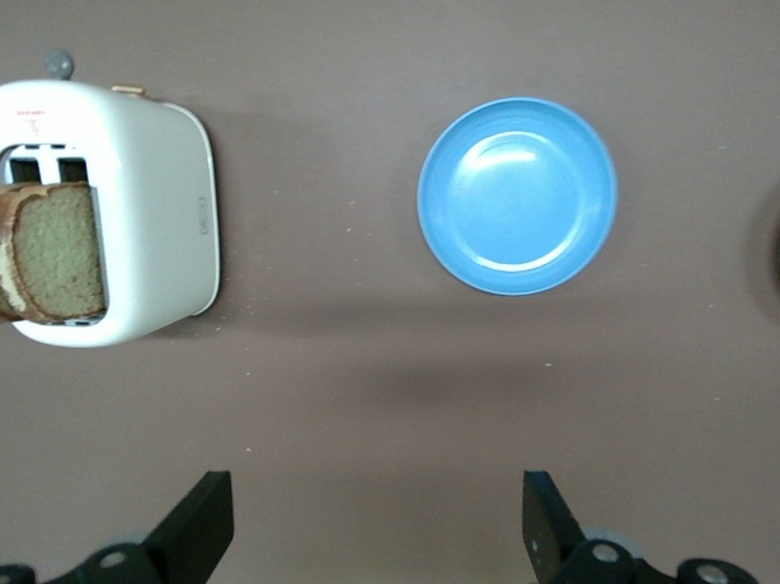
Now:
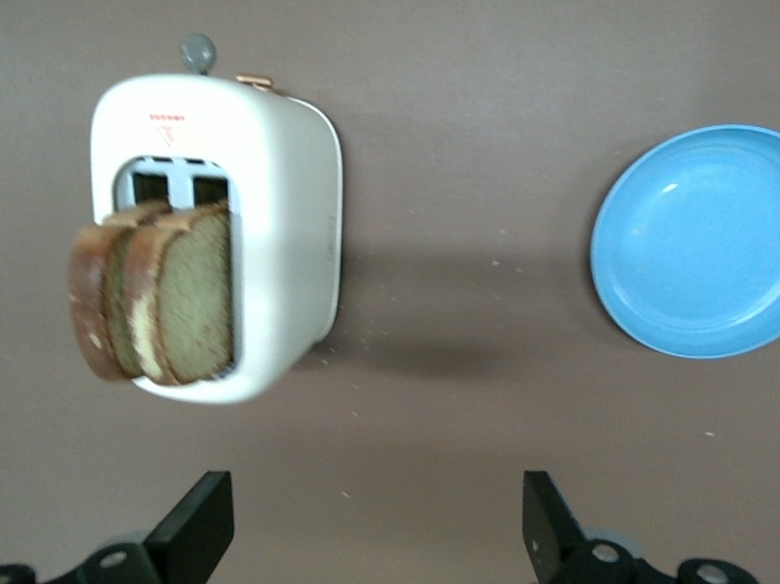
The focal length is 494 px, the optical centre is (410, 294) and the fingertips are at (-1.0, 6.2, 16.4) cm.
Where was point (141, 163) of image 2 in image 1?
[15, 150]
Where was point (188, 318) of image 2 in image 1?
[51, 265]
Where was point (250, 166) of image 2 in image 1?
[100, 148]
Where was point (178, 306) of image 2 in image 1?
[39, 254]
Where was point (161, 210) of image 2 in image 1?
[31, 184]
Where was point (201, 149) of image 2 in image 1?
[60, 136]
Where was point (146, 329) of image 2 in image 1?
[6, 267]
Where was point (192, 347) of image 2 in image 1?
[57, 289]
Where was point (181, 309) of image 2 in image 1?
[42, 256]
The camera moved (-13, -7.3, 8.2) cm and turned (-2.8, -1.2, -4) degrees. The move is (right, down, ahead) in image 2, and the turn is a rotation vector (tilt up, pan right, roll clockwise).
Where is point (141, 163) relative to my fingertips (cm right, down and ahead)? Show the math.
In image 1: (15, 150)
Lens distortion: small
With the camera's turn undone = (15, 150) rotated by (2.8, 1.2, 4) degrees = (37, 99)
Parallax in x = 37 - 141 = -104 px
Pixels from centre = 37 - 410 = -373 px
Depth = (focal length · move right - pixels from centre · move ahead) / parallax = (494 · (-13) - (-373) · 8.2) / (-104) = (-6422 - (-3058.6)) / (-104) = -3363.4 / (-104) = 32.3 cm
Right of the camera ≈ -17.8 cm
Down from the camera ≈ -8.7 cm
From the fingertips = (right, down, depth) - fingertips = (-17.8, -8.7, 32.3) - (-1.0, 6.2, 16.4) = (-16.8, -14.9, 15.9) cm
Is that point where the fingertips would close? no
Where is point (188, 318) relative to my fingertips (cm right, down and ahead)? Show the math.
In image 1: (51, 265)
Lens distortion: small
With the camera's turn undone = (51, 265) rotated by (2.8, 1.2, 4) degrees = (68, 217)
Parallax in x = 68 - 188 = -120 px
Pixels from centre = 68 - 410 = -342 px
Depth = (focal length · move right - pixels from centre · move ahead) / parallax = (494 · (-13) - (-342) · 8.2) / (-120) = (-6422 - (-2804.4)) / (-120) = -3617.6 / (-120) = 30.1 cm
Right of the camera = (x - centre x) · depth / focal length = (188 - 410) · 30.1 / 494 = -13.5 cm
Down from the camera = (y - centre y) · depth / focal length = (318 - 294) · 30.1 / 494 = 1.5 cm
From the fingertips = (right, down, depth) - fingertips = (-13.5, 1.5, 30.1) - (-1.0, 6.2, 16.4) = (-12.5, -4.7, 13.7) cm
Is that point where the fingertips would close? no
